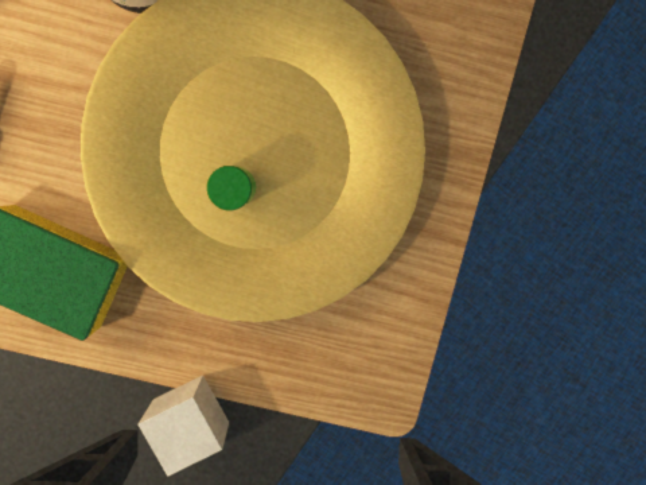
1. From this vantage point, how far off is the block at (185, 425) in centimetres? A rough figure will do. Write numbers in words.
Thirty-seven centimetres.
2. How far is the plate at (264, 117) from me, looking through this camera in centimetres? A rough figure will do. Write numbers in words.
Thirty-eight centimetres.
3. depth check: the point at (466, 333) beyond the point at (22, 24)?
Yes.
4. I'd like the distance from the camera to the point at (271, 363). Measure in centimetres. A rough figure will do. Write numbers in words.
Forty-one centimetres.
5. Tell me the distance from the camera to the sponge at (43, 271). Measure in centimetres. A rough figure will do. Write numbers in words.
Thirty-six centimetres.
6. Identify whichever of the cylinder at (230, 187) and the point at (358, 403) lies farther from the camera.
The point at (358, 403).
7. Give me the direct distance from the sponge at (43, 271) to the point at (92, 0). Measure in centimetres. A rough figure will do. Write numbers in words.
Nineteen centimetres.
8. What distance is the point at (377, 288) from the camera at in centimetres? A rough figure will do. Write numbers in words.
Forty-one centimetres.
